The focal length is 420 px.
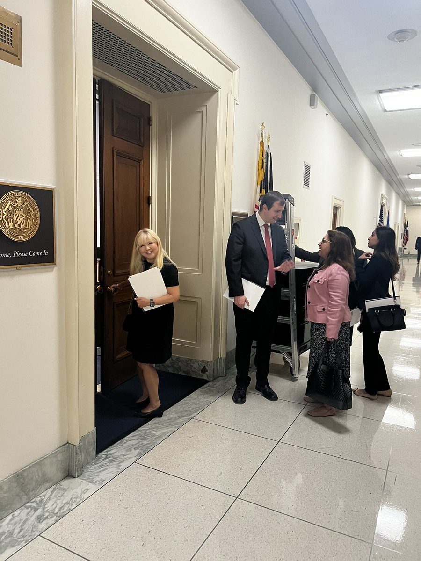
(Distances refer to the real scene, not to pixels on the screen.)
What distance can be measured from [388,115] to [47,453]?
812cm

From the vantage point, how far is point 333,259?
318cm

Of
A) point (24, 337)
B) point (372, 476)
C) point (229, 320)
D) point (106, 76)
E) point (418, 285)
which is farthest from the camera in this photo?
point (418, 285)

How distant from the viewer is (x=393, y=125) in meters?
8.52

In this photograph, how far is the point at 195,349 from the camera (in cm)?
403

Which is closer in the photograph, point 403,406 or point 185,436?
point 185,436

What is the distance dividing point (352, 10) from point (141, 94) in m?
2.46

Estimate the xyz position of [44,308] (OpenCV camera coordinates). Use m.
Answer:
(-0.86, 0.15, 2.17)

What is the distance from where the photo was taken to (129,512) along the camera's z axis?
2117 millimetres

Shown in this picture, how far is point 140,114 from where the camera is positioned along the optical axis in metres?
3.71

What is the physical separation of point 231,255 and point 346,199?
6602 mm

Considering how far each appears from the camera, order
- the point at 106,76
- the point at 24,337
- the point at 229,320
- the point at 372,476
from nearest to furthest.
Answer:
1. the point at 24,337
2. the point at 372,476
3. the point at 106,76
4. the point at 229,320

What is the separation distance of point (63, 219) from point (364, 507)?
2223 millimetres

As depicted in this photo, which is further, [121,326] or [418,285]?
[418,285]

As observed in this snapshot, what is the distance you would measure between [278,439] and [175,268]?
4.68 feet

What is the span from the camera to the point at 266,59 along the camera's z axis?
15.1ft

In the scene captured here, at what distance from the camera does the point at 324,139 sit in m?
7.10

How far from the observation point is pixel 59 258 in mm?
2236

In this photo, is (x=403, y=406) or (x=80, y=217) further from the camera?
(x=403, y=406)

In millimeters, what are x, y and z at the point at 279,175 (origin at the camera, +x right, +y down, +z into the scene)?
(877, -1326, 5270)

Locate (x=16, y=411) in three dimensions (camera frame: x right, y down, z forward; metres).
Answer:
(-0.96, 0.65, 2.07)

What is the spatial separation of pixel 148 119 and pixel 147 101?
0.16m

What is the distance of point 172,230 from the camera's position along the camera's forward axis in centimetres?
401
